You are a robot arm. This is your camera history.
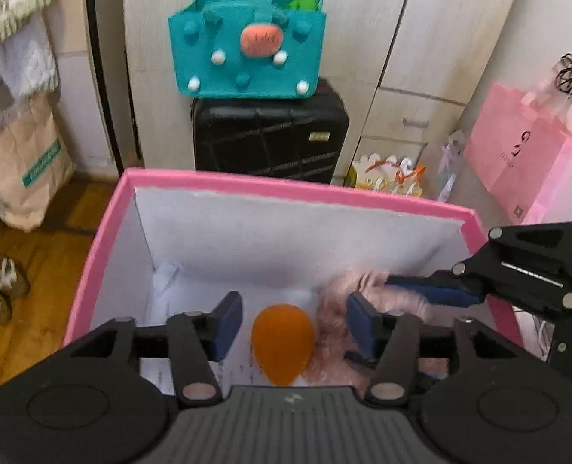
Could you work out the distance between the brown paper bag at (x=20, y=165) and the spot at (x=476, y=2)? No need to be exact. 1374 mm
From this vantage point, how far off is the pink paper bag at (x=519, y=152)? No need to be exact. 613 mm
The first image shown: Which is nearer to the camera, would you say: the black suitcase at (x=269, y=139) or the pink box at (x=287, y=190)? the pink box
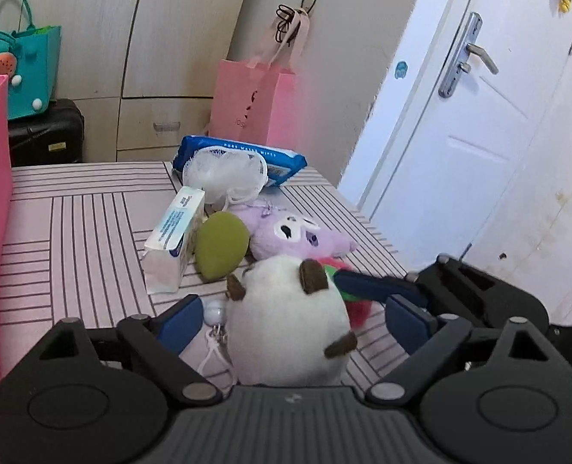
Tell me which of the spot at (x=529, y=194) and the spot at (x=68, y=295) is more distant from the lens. the spot at (x=529, y=194)
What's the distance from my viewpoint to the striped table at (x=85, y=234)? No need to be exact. 224 mm
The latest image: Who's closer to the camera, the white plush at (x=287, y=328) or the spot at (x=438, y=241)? the white plush at (x=287, y=328)
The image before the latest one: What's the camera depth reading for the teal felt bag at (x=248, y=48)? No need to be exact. 519 mm
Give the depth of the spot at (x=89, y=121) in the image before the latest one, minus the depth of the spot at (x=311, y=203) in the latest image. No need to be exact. 554 mm
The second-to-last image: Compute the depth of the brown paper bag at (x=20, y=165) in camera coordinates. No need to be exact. 668 mm
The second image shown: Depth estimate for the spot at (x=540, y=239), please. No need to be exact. 1070 mm
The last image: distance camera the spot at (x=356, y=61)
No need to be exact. 576 mm
